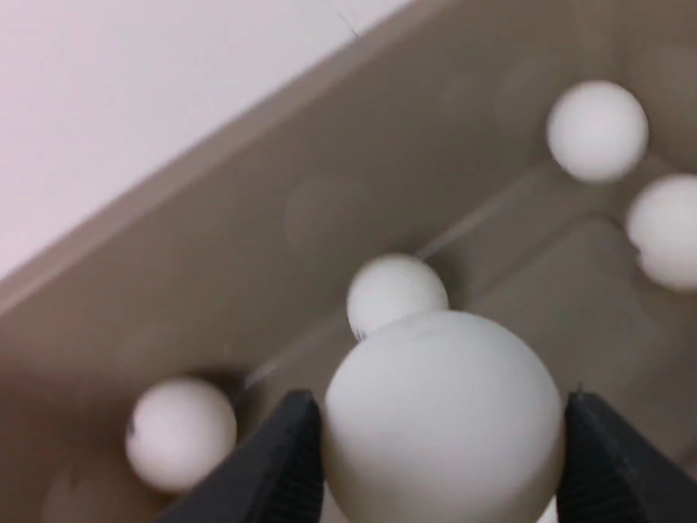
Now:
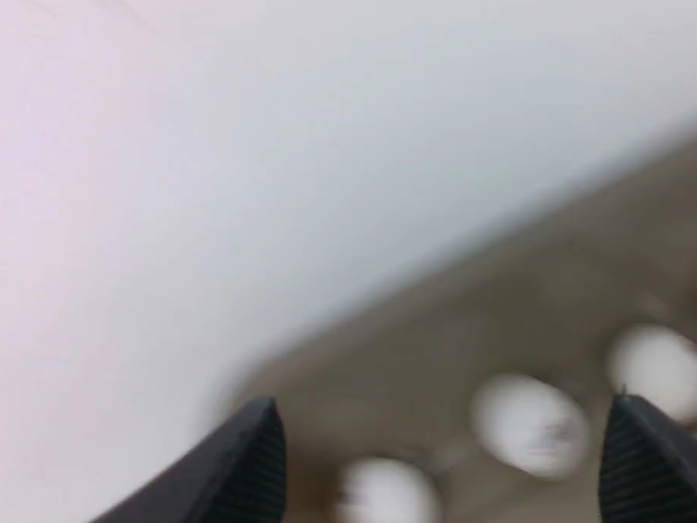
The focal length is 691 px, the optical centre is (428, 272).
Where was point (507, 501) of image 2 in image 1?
hidden
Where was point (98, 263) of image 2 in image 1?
out of view
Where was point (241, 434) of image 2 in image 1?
on the gripper
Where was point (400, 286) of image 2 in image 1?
[158, 176]
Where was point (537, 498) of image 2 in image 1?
hidden
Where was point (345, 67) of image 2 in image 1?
out of view
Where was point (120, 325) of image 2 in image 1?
out of view
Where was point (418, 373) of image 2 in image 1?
[202, 272]
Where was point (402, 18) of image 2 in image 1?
out of view
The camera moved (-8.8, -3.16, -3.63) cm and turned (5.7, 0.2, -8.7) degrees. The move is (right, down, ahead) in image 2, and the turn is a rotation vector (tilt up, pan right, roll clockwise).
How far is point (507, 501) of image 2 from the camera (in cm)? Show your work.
Same point in image 1: hidden, so can't triangulate
Estimated depth ≈ 33.4 cm
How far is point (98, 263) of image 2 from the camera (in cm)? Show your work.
Same point in image 1: out of view, so can't triangulate
Estimated depth ≈ 23.5 cm
